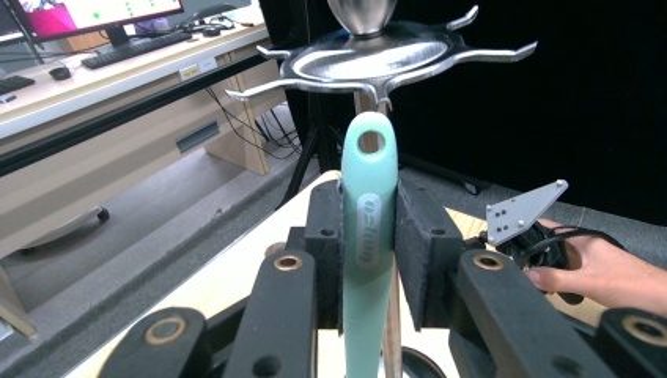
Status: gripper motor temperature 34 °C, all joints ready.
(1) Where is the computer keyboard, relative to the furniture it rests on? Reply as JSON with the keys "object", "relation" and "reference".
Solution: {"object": "keyboard", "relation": "on", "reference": "desk"}
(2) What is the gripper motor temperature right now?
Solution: 34 °C
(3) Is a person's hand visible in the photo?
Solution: Yes, on the right.
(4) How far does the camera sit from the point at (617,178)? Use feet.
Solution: Somewhere near 4 feet.
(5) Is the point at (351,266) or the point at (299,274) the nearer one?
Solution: The point at (299,274), by the look of it.
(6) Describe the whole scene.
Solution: A black gripper holds a light teal utensil handle upright in front of a shiny metal rack with curved hooks. On the right, a hand holds a dark device with a metal plate attached. Behind them are a desk with a monitor and keyboard, a grey carpeted floor and a black curtain or backdrop.
